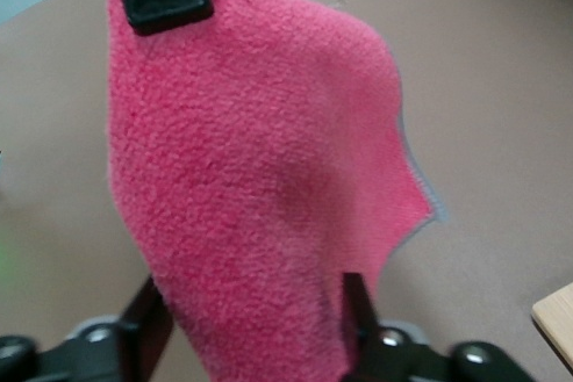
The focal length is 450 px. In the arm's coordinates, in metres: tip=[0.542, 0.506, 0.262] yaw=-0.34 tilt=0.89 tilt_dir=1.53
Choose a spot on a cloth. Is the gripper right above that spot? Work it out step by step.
Cloth: at (251, 163)
Spot straight below the gripper: (259, 293)
Error right in the picture ≈ 0.021 m
Error up in the picture ≈ 0.015 m
Picture right, in the arm's axes = (cos(yaw), sin(yaw)) = (cos(-0.34), sin(-0.34)) = (0.943, -0.333)
Picture up, in the arm's axes = (-sin(yaw), cos(yaw)) = (0.333, 0.943)
Move = error right * picture right + error up * picture up = 0.021 * (0.943, -0.333) + 0.015 * (0.333, 0.943) = (0.025, 0.007) m
Goal = tip + move = (0.542, 0.506) + (0.025, 0.007) = (0.567, 0.513) m
Length of the move = sqrt(0.025^2 + 0.007^2) = 0.026 m
Lined up (within 0.02 m)? 0.026 >= 0.02, so no
